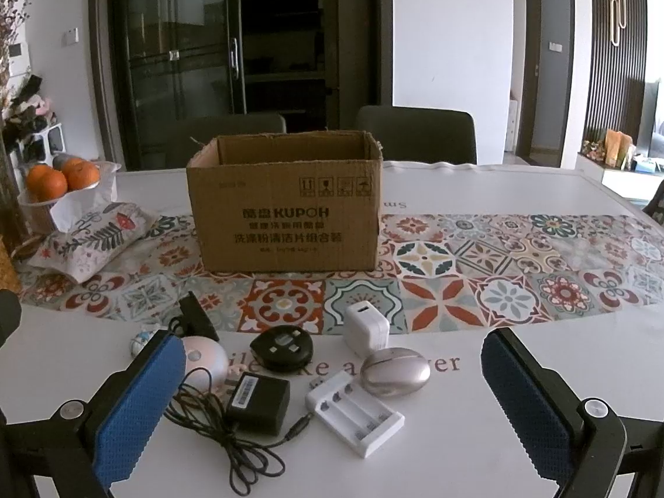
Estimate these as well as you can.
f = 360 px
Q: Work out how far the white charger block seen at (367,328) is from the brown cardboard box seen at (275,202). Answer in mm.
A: 182 mm.
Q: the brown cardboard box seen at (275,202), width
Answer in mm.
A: 226 mm.
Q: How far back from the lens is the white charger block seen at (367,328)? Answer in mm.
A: 314 mm.
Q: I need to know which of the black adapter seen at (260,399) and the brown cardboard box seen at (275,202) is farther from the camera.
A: The brown cardboard box.
